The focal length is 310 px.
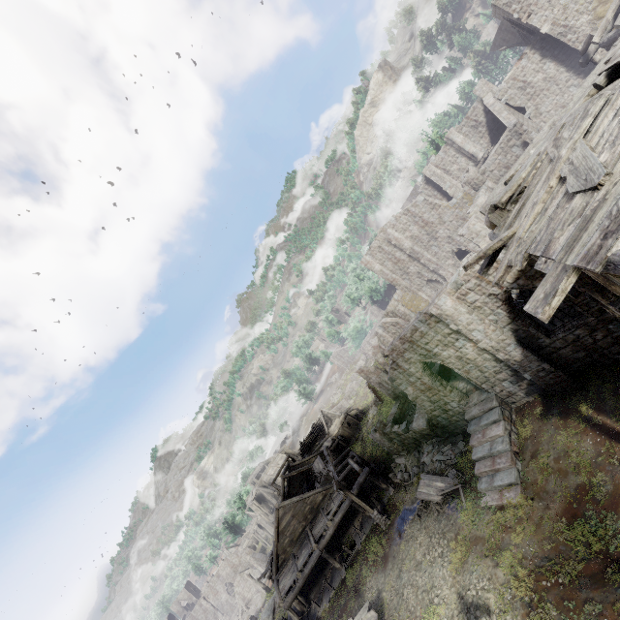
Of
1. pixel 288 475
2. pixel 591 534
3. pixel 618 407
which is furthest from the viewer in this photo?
pixel 288 475

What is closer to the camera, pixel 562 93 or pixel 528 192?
pixel 528 192

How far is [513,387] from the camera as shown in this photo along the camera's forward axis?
16906 millimetres

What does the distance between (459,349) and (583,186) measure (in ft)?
47.1

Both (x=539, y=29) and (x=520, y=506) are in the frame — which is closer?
(x=520, y=506)

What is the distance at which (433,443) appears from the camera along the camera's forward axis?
72.9 feet

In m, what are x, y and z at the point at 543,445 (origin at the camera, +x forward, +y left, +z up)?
(14.56, -10.99, -6.35)

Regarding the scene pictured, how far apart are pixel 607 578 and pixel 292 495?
1387 inches

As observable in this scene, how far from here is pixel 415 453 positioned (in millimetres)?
23812

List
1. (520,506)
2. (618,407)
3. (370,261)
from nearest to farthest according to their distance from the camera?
1. (618,407)
2. (520,506)
3. (370,261)

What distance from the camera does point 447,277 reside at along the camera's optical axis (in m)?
35.5

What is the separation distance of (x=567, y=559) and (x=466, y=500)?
5769mm

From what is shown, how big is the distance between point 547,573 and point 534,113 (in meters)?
34.9

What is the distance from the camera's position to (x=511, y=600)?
11648 mm

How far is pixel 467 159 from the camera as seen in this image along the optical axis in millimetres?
36750

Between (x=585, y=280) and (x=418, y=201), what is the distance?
28.8 metres

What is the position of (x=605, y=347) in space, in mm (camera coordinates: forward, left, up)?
(13414, -12806, -1614)

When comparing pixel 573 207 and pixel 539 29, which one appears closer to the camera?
pixel 573 207

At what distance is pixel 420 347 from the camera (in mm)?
18469

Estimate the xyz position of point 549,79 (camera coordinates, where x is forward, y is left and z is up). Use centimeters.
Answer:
(2712, -2098, 2013)

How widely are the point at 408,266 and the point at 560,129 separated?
32764mm

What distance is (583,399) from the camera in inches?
555

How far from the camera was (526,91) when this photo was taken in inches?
1109
